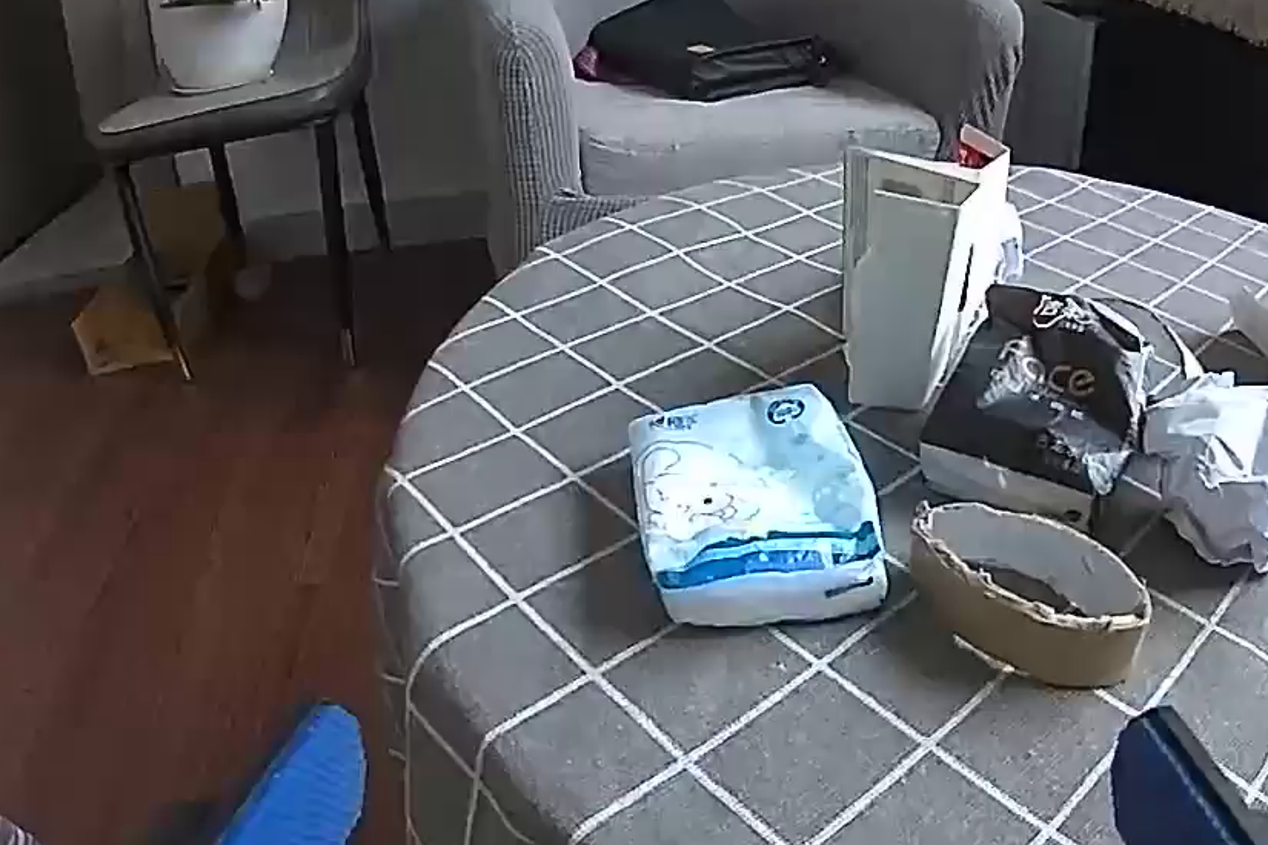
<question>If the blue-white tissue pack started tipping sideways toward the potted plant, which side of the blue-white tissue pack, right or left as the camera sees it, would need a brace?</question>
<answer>left</answer>
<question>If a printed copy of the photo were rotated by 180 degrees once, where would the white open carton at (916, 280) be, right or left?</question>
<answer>left</answer>
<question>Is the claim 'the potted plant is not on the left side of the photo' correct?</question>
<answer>no</answer>
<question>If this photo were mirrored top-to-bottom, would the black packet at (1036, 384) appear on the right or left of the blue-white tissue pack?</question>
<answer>right</answer>
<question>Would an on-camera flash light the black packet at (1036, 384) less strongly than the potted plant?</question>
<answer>no</answer>
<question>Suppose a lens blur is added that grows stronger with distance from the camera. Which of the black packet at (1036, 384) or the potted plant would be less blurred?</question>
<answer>the black packet</answer>
